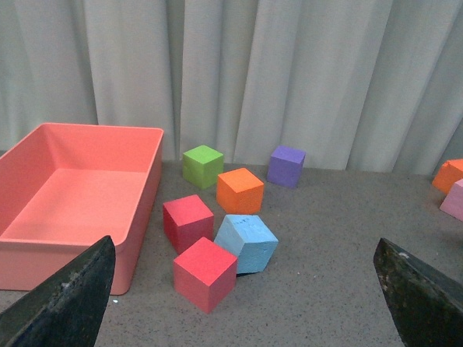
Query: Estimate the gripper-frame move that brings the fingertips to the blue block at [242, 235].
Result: 30 mm to the right / 190 mm down / 253 mm forward.
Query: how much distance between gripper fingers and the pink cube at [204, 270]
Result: 287 mm.
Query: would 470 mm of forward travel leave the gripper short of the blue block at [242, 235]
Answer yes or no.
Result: No.
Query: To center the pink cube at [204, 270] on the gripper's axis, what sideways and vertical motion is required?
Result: 20 mm to the left / 203 mm down.
